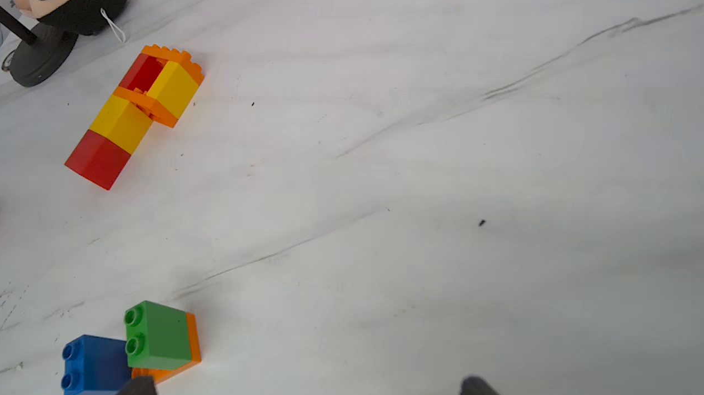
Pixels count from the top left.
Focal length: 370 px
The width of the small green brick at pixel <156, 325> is 3.8cm.
